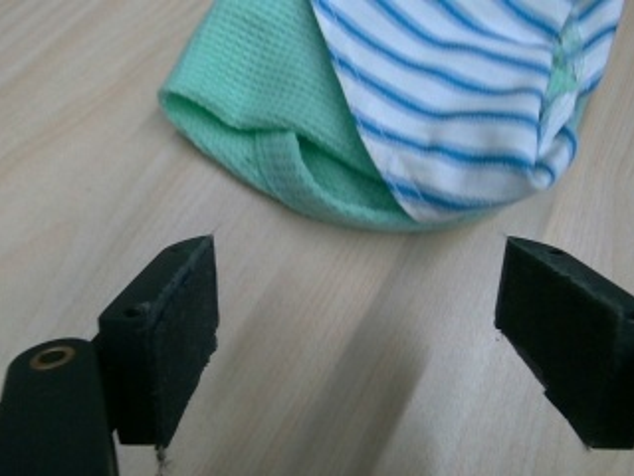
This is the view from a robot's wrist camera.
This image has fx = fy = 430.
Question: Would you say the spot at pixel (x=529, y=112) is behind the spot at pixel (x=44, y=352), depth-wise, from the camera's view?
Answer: yep

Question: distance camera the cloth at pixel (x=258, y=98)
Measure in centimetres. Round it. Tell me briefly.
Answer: 14 cm or so.

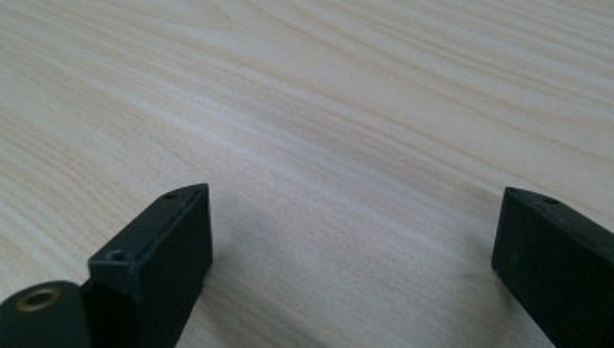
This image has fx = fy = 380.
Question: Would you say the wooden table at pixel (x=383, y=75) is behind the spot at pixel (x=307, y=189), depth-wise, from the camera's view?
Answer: yep

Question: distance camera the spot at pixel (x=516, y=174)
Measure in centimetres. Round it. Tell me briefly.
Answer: 12 cm or so.

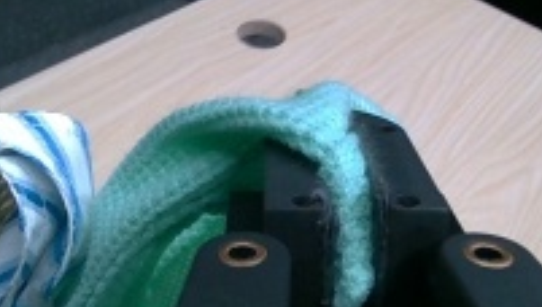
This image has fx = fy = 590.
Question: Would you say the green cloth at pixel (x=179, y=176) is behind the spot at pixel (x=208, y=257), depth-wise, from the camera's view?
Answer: yep

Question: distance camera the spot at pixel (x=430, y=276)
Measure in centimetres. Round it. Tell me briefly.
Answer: 8 cm or so.

